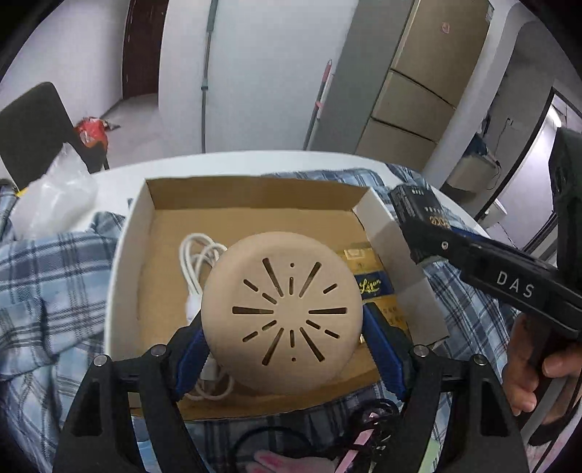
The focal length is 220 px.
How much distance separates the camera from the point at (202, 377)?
11.4 centimeters
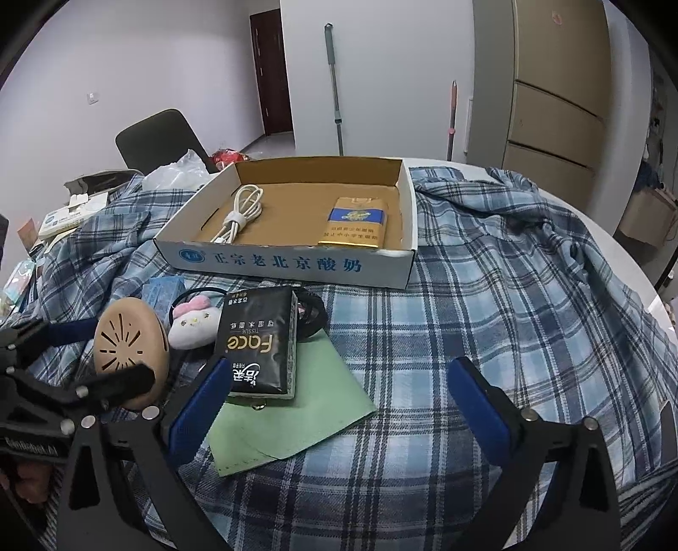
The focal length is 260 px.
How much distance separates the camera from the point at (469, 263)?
21.7 centimeters
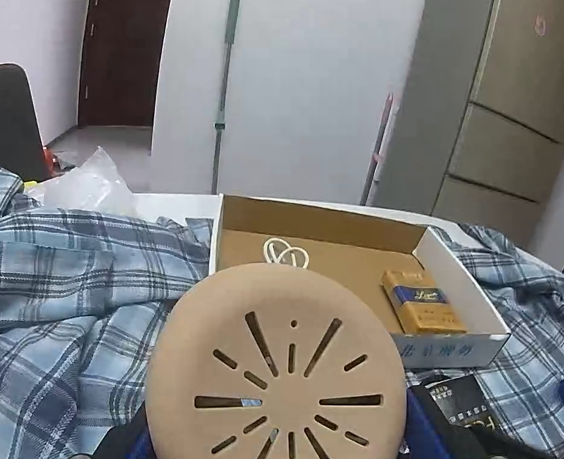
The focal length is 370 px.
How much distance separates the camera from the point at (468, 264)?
41.2 centimeters
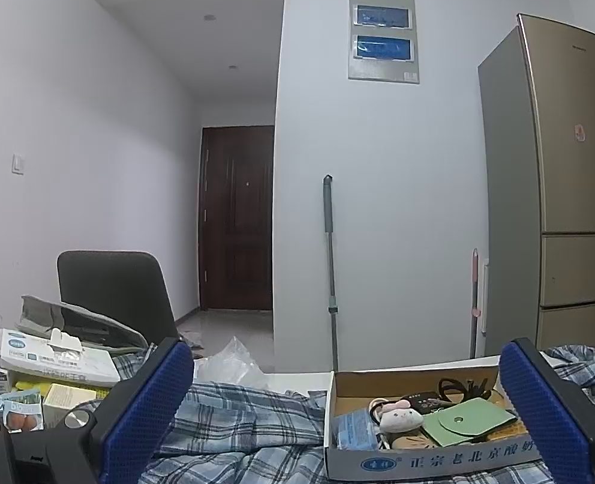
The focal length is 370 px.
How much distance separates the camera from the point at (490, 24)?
144.8 centimeters
